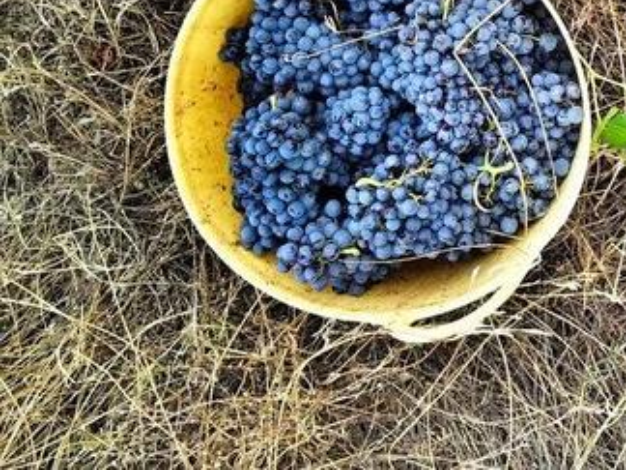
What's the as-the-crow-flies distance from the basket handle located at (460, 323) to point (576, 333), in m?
Roughly 0.241 meters

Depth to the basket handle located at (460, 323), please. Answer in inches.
Roughly 70.9 inches

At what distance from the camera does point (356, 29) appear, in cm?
Roughly 185.8 centimeters

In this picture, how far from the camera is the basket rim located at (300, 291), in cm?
Roughly 186.8 centimeters

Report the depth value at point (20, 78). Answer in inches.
Roughly 80.1 inches

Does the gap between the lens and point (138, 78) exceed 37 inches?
Yes

